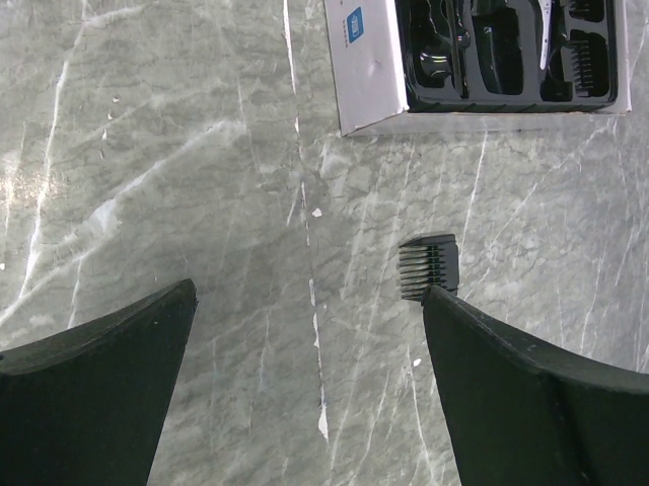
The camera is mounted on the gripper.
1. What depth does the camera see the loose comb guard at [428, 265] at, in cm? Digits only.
30.1
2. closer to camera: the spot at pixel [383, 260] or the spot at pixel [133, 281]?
spot at pixel [133, 281]
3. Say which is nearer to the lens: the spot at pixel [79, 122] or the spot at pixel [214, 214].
spot at pixel [79, 122]
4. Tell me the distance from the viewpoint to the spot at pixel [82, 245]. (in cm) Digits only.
19.1
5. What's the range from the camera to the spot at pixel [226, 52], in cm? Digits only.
22.5
